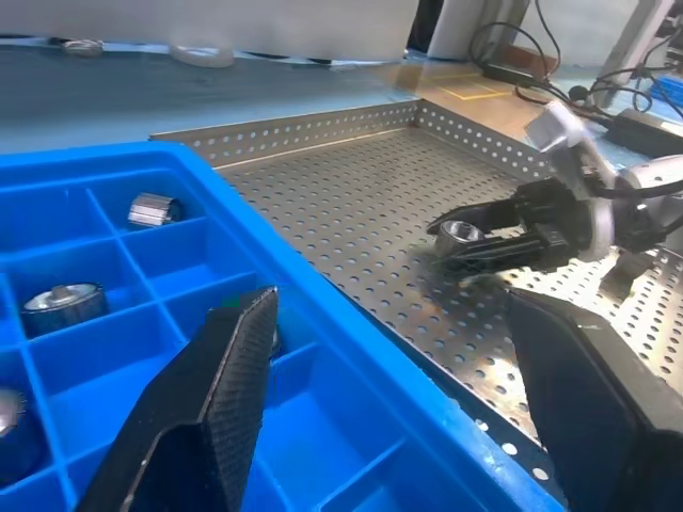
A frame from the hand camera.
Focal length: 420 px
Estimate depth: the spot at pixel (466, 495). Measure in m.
0.15
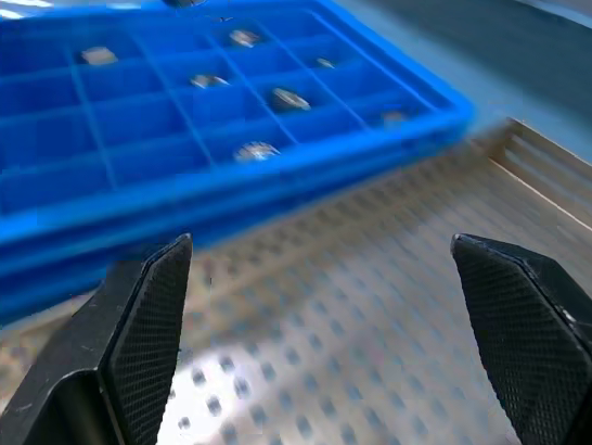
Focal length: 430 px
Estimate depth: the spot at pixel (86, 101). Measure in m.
0.27
